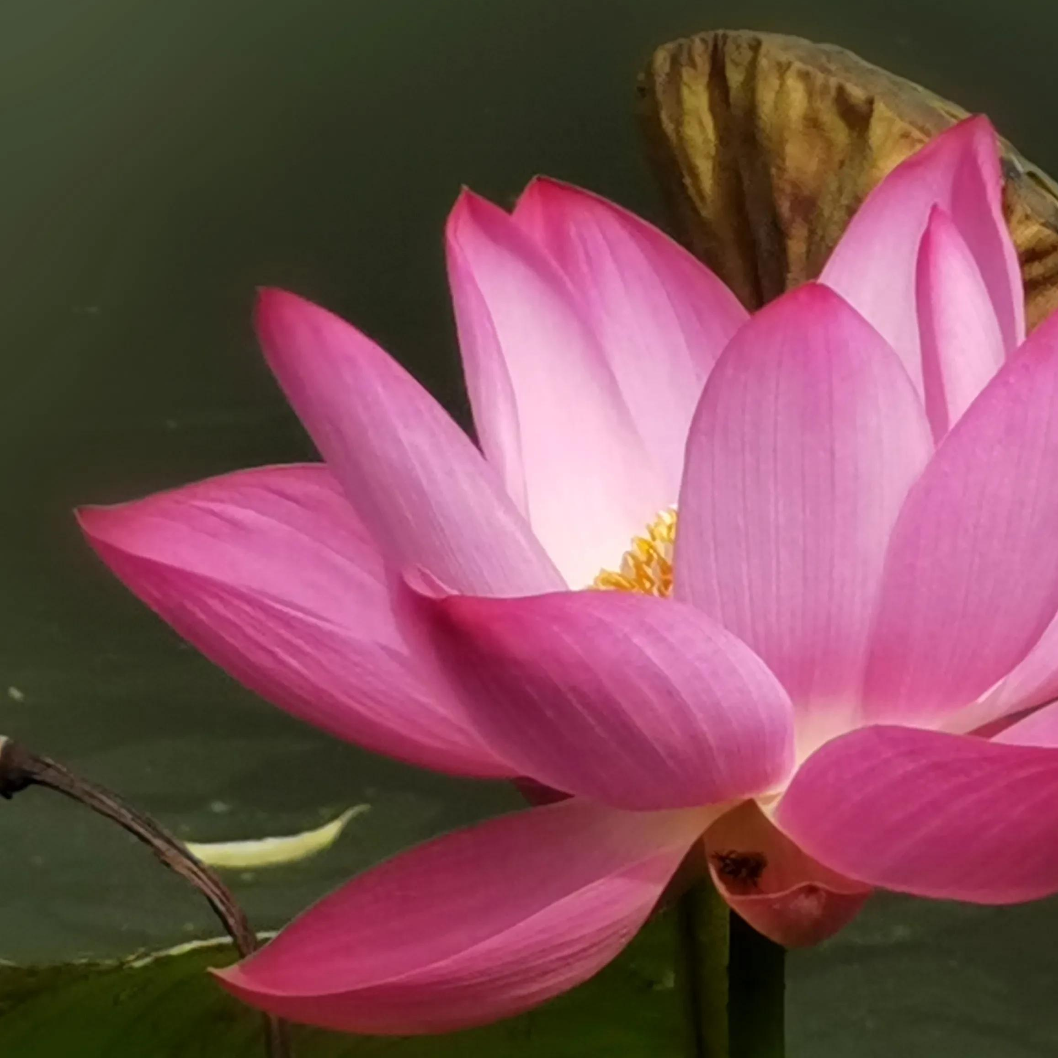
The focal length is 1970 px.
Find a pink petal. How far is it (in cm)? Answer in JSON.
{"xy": [470, 923], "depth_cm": 30.6}
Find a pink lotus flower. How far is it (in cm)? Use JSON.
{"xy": [789, 598], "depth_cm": 29.6}
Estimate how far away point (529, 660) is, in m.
0.276
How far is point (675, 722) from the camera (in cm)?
28.2
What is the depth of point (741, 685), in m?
0.285
